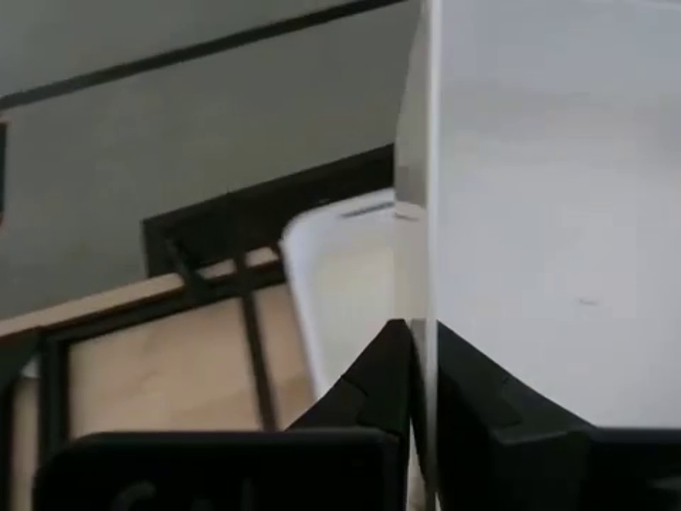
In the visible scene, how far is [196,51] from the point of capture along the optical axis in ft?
6.08

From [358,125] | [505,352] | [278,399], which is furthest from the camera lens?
[358,125]

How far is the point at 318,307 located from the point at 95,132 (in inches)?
67.59

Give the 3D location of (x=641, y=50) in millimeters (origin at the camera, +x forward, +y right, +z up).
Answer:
(163, 112, 76)

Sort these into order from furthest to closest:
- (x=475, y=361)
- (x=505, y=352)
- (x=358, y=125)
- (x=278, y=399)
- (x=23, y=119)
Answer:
(x=23, y=119) > (x=358, y=125) > (x=278, y=399) > (x=505, y=352) > (x=475, y=361)

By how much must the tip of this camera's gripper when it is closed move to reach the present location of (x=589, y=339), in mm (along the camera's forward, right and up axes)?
(46, 70, -9)

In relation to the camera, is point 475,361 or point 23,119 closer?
point 475,361

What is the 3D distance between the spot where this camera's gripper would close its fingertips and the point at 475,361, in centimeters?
3.0

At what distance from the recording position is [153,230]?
847mm

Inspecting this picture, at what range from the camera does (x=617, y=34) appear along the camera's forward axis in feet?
0.53

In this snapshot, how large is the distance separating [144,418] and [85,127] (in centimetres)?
165.3

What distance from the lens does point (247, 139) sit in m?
1.64

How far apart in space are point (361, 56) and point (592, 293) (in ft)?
5.73

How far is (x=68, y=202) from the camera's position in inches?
64.27

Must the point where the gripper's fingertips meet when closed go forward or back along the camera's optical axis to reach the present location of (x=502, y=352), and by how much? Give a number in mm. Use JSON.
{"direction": "forward", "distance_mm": 45}

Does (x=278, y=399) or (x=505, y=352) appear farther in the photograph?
(x=278, y=399)

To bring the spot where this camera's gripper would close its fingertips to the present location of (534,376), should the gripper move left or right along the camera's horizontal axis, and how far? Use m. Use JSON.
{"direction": "right", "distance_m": 0.049}

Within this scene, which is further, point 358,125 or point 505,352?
point 358,125

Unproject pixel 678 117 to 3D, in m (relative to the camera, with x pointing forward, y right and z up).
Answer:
(0.164, 0.127, 0.052)

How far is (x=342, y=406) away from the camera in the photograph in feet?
0.21

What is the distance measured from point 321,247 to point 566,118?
8.58 inches

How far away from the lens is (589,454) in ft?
0.11

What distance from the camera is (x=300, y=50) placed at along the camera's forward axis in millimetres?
1777

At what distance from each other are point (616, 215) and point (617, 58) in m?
0.06

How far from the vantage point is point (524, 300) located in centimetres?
15.7

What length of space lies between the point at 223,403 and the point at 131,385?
96 mm

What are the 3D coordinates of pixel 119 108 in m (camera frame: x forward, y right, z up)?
(1.780, -0.829, 0.553)
